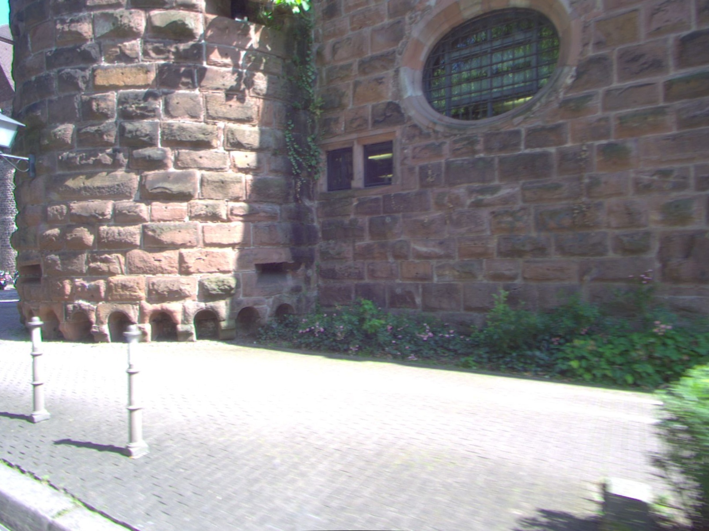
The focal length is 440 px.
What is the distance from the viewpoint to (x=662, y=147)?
584 cm

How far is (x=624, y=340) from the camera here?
5.45m

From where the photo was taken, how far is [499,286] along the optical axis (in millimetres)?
6922

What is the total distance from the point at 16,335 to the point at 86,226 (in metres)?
2.78

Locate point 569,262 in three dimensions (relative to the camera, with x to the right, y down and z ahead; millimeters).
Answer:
(3157, -41, 6404)

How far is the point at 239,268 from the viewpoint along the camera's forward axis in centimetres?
772

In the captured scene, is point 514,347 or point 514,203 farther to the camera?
point 514,203

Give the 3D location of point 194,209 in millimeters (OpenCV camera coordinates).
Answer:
(-2728, -926, 7448)

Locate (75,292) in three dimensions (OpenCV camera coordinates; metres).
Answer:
(-4.80, 0.44, 7.48)

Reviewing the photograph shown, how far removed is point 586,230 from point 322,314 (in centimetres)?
482

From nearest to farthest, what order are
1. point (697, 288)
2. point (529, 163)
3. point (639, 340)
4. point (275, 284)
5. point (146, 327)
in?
point (639, 340) → point (697, 288) → point (529, 163) → point (146, 327) → point (275, 284)

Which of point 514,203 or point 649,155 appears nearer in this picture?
point 649,155

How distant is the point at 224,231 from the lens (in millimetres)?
7582

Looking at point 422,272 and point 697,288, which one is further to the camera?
point 422,272

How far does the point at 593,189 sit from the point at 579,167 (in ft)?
1.23

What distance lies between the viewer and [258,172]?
790cm

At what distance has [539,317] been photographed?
21.6 ft

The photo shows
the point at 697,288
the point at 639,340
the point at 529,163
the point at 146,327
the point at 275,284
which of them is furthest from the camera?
the point at 275,284

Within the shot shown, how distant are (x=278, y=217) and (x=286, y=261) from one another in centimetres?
79

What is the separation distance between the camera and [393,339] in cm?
681

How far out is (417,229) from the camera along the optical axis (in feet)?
24.9

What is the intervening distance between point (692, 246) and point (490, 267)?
258 centimetres

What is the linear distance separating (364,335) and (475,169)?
3149 millimetres
